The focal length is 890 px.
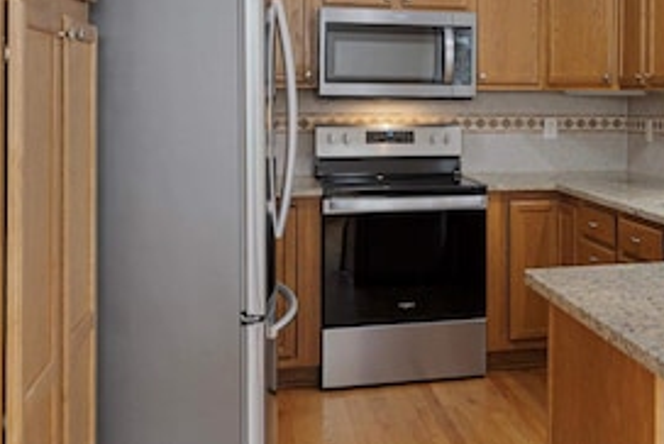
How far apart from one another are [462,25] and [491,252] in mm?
1143

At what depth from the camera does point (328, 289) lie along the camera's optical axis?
4.16 meters

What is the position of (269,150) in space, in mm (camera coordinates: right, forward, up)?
(-161, 2477, 199)

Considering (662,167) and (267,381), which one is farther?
(662,167)

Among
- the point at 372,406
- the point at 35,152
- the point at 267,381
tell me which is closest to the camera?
the point at 35,152

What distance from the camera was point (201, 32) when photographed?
2.29 meters

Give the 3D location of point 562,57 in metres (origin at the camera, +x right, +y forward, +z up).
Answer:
(1.19, 4.44, 0.85)

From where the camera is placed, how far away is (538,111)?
4.81 meters

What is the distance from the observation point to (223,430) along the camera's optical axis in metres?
2.46

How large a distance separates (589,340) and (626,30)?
2.72 meters

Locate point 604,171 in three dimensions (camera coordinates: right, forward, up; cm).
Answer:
(152, 484, 27)

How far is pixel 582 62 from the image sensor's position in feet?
14.4

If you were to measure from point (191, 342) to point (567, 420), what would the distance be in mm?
963

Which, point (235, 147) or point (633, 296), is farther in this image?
point (235, 147)

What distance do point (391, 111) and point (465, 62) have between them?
52cm

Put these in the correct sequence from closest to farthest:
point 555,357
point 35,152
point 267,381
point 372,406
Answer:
point 35,152, point 555,357, point 267,381, point 372,406

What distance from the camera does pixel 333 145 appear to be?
4612 millimetres

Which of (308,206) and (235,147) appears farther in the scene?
(308,206)

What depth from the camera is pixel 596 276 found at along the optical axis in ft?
6.48

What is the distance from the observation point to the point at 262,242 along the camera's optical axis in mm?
2395

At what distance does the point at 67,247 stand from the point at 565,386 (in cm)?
111

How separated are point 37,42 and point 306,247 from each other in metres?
2.61

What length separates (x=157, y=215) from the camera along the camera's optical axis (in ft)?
7.68
